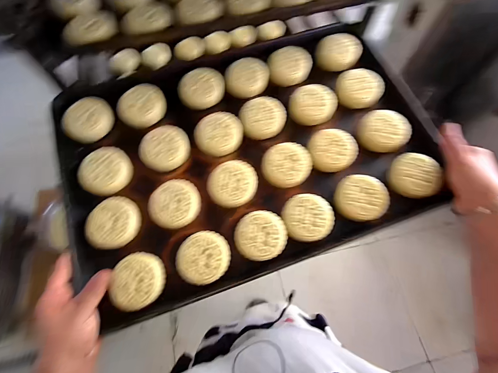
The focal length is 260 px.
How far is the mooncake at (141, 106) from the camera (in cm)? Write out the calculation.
Opposite edges: (116, 106), (167, 106)
Actual size ≈ 9.0 cm
Size in the image = 167 - 116 = 51 px
Depth = focal length * actual size / size in the image = 260 * 9.0 / 51 = 45.9 cm
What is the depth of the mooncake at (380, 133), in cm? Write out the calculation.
Opposite edges: (356, 131), (412, 131)
Actual size ≈ 9.5 cm
Size in the image = 412 - 356 = 56 px
Depth = focal length * actual size / size in the image = 260 * 9.5 / 56 = 44.1 cm
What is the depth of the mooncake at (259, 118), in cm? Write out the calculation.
Opposite edges: (238, 116), (287, 116)
Actual size ≈ 8.5 cm
Size in the image = 287 - 238 = 49 px
Depth = focal length * actual size / size in the image = 260 * 8.5 / 49 = 45.1 cm
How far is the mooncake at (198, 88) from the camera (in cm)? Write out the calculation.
Opposite edges: (177, 89), (225, 88)
Actual size ≈ 8.7 cm
Size in the image = sqrt((225 - 177)^2 + (89 - 88)^2) = 48 px
Depth = focal length * actual size / size in the image = 260 * 8.7 / 48 = 47.1 cm
